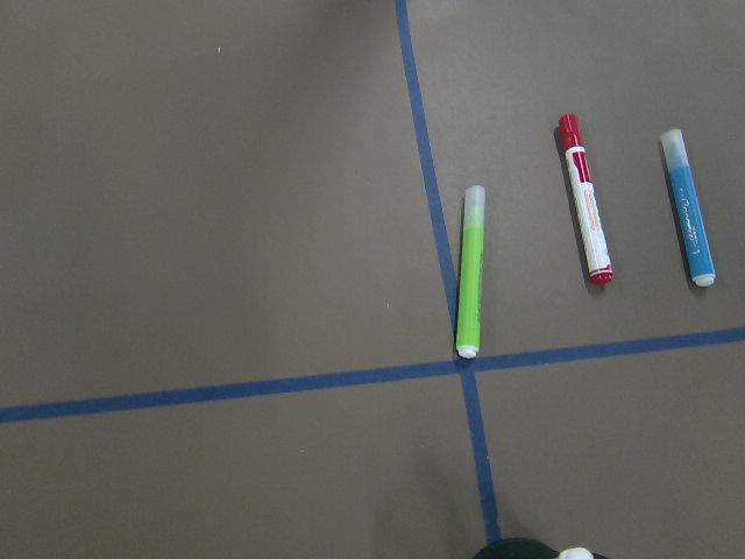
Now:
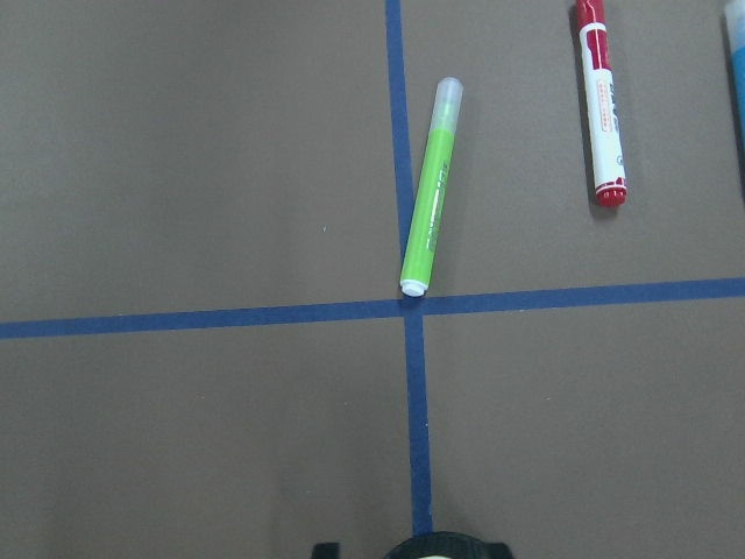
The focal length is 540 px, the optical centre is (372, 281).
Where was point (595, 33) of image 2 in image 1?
[578, 154]
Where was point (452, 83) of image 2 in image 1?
[477, 189]
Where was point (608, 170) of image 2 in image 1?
[599, 259]
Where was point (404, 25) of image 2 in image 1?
[431, 137]
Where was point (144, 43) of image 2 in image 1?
[206, 141]
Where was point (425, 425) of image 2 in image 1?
[486, 458]
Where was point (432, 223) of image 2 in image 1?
[476, 299]
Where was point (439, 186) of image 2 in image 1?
[478, 272]
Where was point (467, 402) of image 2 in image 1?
[515, 437]
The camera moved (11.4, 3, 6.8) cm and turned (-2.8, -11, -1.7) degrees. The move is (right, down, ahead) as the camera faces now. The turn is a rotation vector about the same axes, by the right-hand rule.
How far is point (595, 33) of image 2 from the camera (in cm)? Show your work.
Same point in image 1: (578, 154)
Lens distortion: small
Without the rotation = (578, 154) rotated by (2.8, 11, 1.7) degrees = (717, 120)
Parallax in x = 717 - 595 = 122 px
Pixels from centre = 717 - 372 = 345 px
Depth = (focal length · move right - pixels from centre · move ahead) / parallax = (540 · 11.4 - 345 · 6.8) / 122 = (6156 - 2346) / 122 = 3810 / 122 = 31.2 cm
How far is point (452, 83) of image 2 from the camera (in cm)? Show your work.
Same point in image 1: (477, 189)
Lens distortion: small
Without the rotation = (477, 189) rotated by (2.8, 11, 1.7) degrees = (595, 160)
Parallax in x = 595 - 452 = 143 px
Pixels from centre = 595 - 372 = 223 px
Depth = (focal length · move right - pixels from centre · move ahead) / parallax = (540 · 11.4 - 223 · 6.8) / 143 = (6156 - 1516.4) / 143 = 4639.6 / 143 = 32.4 cm
